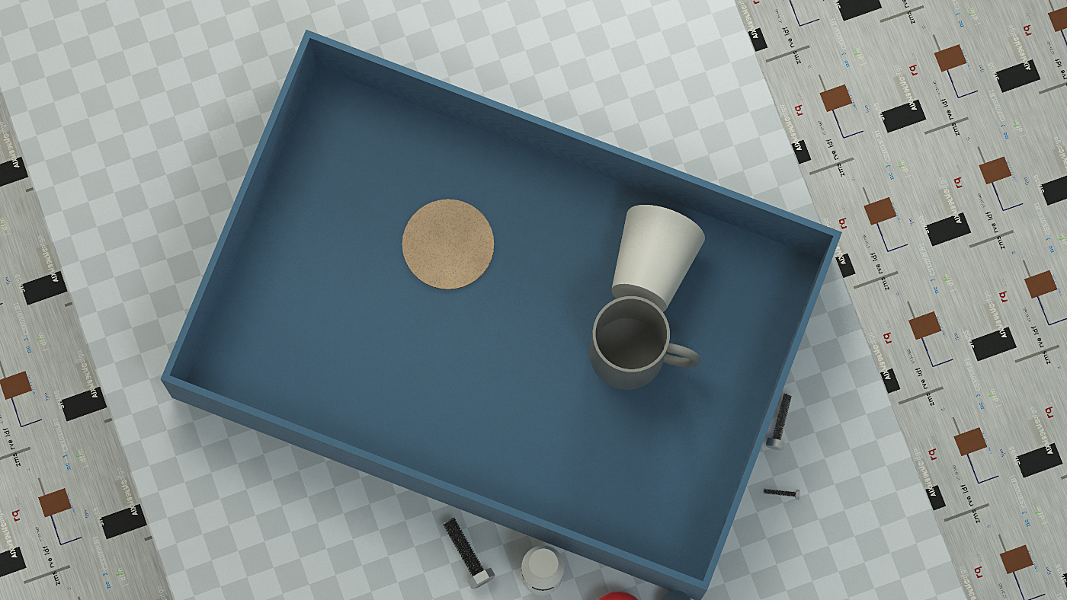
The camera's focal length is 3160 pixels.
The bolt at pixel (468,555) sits 3.32 m from the camera.
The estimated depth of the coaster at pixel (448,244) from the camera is 3.40 m.
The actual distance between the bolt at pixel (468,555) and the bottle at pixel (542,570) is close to 0.12 m.
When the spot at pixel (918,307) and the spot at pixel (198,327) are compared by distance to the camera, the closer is the spot at pixel (198,327).
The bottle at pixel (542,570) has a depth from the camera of 3.23 m.
